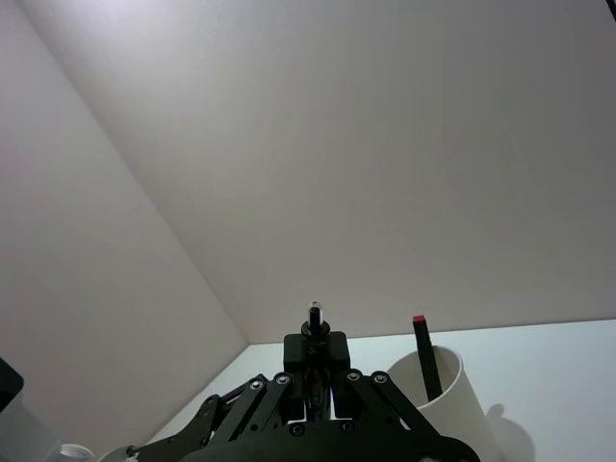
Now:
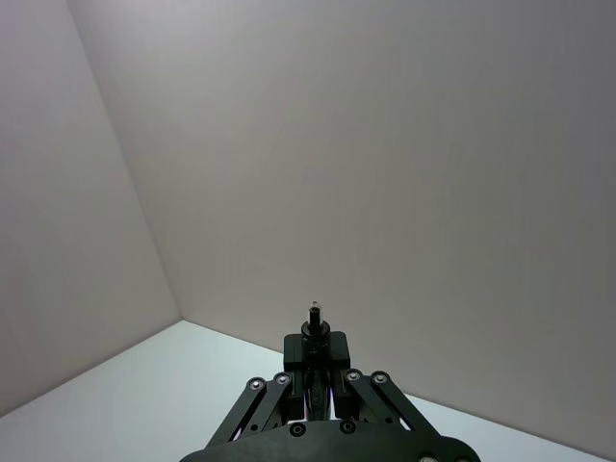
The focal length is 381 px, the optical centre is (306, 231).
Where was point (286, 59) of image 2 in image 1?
[276, 77]
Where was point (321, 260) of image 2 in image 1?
[357, 237]
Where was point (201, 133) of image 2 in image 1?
[222, 165]
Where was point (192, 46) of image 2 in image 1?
[195, 96]
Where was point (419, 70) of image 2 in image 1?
[386, 46]
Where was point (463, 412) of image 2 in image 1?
[524, 327]
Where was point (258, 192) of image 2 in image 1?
[285, 198]
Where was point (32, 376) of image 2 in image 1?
[135, 425]
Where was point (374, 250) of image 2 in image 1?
[399, 209]
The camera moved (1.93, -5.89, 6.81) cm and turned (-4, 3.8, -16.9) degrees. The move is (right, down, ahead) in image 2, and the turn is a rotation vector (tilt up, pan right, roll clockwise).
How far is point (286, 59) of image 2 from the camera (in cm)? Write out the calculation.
Same point in image 1: (276, 77)
Lens distortion: small
With the camera's turn undone = (276, 77) rotated by (4, -3.8, 16.9) degrees = (301, 39)
Parallax in y = 39 - 59 = -20 px
Pixels from centre = 39 - 231 = -192 px
Depth = (focal length * move down - pixels from centre * move ahead) / parallax = (381 * (-5.89) - (-192) * 6.81) / (-20) = (-2244.09 - (-1307.52)) / (-20) = -936.57 / (-20) = 46.8 cm
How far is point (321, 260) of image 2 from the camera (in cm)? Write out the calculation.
Same point in image 1: (357, 237)
Lens distortion: small
With the camera's turn undone = (357, 237) rotated by (4, -3.8, 16.9) degrees = (332, 222)
Parallax in y = 222 - 260 = -38 px
Pixels from centre = 222 - 231 = -9 px
Depth = (focal length * move down - pixels from centre * move ahead) / parallax = (381 * (-5.89) - (-9) * 6.81) / (-38) = (-2244.09 - (-61.29)) / (-38) = -2182.8 / (-38) = 57.4 cm
